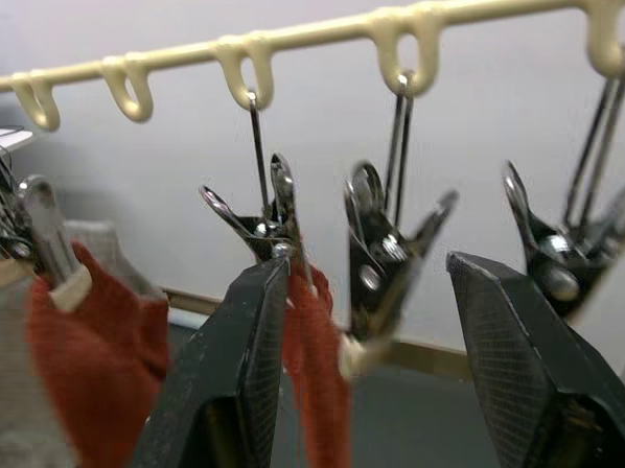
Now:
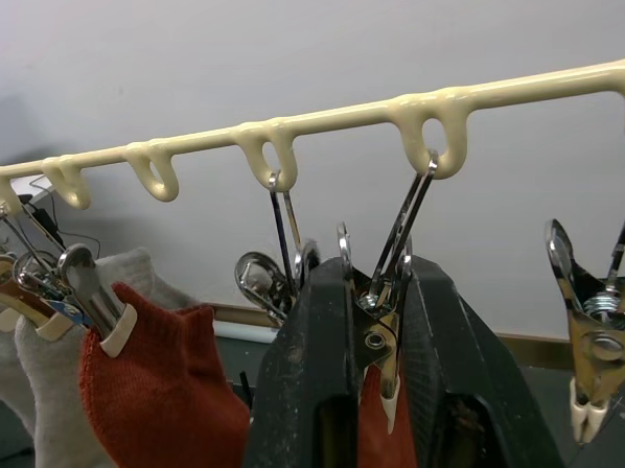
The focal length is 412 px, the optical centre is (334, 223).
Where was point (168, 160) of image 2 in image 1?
moved
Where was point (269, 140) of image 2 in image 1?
moved
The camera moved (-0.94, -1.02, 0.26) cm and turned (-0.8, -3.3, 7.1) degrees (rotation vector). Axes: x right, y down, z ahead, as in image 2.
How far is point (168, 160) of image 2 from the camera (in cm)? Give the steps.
Same point in image 1: it moved, so can't triangulate
Depth by eye ≈ 13.4 cm
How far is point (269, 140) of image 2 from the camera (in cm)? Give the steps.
Same point in image 1: it moved, so can't triangulate
Depth by eye ≈ 11.3 cm
